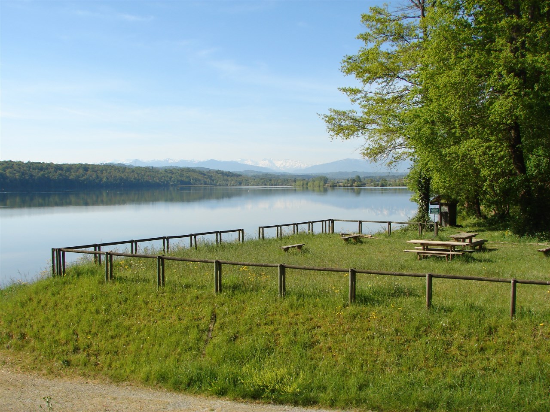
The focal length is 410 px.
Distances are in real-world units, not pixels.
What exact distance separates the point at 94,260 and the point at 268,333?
724cm

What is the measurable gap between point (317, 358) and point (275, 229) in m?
29.5

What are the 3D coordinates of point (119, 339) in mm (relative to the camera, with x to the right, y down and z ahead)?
(-3347, 2867, 8766)

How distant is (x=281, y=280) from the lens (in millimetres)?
9609

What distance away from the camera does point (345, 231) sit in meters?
31.1

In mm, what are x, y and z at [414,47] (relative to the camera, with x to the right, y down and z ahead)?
(8786, -10008, 25781)

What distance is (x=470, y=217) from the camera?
105ft

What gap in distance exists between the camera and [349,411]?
6340mm

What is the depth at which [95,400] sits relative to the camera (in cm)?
691

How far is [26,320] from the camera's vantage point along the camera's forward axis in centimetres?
995

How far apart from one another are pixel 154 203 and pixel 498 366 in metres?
69.6

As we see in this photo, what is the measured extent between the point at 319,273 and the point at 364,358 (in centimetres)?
498

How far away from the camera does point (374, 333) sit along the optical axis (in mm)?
8016

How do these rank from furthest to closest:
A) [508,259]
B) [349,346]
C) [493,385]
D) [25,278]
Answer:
[25,278], [508,259], [349,346], [493,385]

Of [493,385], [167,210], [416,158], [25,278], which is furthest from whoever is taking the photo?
[167,210]

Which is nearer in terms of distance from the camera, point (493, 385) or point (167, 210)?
point (493, 385)

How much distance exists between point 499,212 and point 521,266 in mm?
15088

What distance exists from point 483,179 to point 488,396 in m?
18.0

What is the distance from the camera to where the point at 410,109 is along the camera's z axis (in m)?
22.7

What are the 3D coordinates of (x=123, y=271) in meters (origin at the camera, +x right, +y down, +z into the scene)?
(-4.41, 1.91, 11.88)

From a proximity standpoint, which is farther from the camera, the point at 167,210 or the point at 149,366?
the point at 167,210

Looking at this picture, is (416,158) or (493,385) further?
(416,158)

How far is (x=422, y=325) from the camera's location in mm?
8102
